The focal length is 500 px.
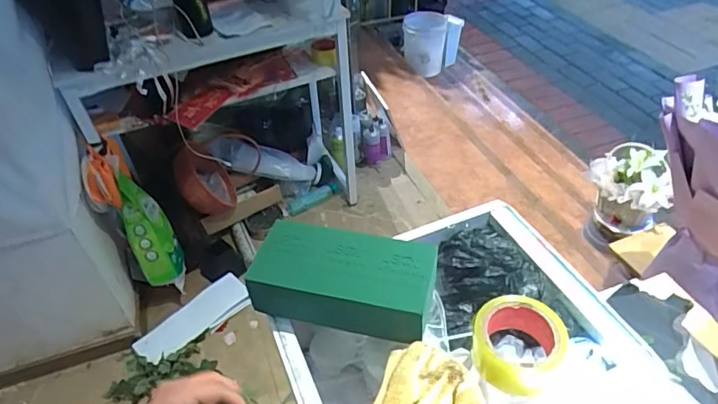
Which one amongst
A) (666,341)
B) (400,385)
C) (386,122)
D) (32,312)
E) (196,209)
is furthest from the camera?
(386,122)

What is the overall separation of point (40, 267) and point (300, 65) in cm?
106.8

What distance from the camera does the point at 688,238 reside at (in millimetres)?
1318

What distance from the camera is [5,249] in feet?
4.04

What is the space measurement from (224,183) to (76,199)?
632 millimetres

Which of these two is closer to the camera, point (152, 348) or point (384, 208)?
point (152, 348)

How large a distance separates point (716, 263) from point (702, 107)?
1.311 feet

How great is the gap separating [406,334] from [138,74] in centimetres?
110.6

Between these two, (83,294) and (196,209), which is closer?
(83,294)

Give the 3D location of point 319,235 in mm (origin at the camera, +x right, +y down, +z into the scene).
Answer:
(-53, 45, 670)

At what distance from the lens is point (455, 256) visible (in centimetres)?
72.5

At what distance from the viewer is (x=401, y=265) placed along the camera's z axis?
0.62 meters

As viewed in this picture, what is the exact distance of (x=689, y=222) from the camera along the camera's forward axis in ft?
4.27

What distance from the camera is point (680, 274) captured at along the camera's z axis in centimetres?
135.5

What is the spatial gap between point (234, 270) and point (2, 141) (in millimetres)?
793

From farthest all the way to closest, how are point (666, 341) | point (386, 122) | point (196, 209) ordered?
point (386, 122), point (196, 209), point (666, 341)

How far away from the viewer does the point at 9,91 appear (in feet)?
3.48

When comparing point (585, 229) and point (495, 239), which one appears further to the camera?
point (585, 229)

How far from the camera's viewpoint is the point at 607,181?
1.96 metres

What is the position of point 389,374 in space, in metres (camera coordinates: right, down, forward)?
(0.035, 0.198, 0.577)

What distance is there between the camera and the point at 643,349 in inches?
23.07

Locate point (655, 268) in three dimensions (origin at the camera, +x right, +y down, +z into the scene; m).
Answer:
(0.842, 0.189, 1.414)

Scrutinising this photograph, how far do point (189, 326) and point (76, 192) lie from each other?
52.9cm
